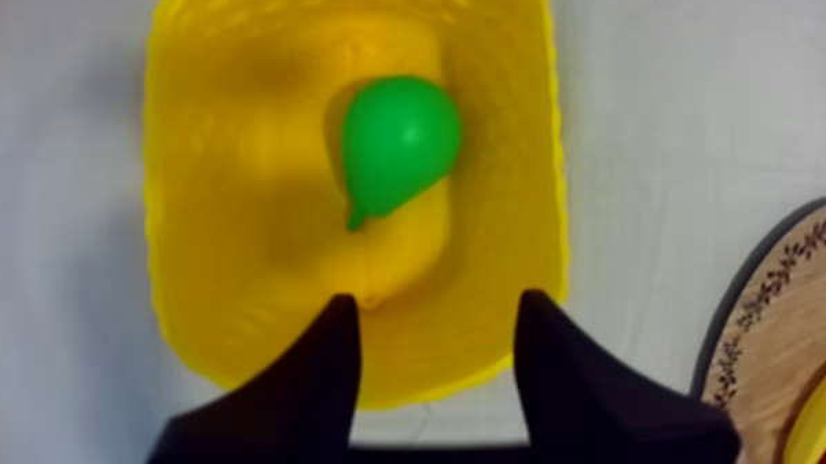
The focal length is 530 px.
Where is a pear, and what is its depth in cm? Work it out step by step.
Position in the image: (399, 143)
Endpoints: (393, 75), (406, 201)
Size in the image = sqrt((406 - 393)^2 + (201 - 75)^2) = 127 px
Actual size: about 7.0 cm
Distance from the camera = focal length * actual size / size in the image = 530 * 7.0 / 127 = 29.2 cm
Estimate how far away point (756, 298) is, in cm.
34.0
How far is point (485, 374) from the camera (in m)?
0.222
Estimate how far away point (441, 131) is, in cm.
28.1
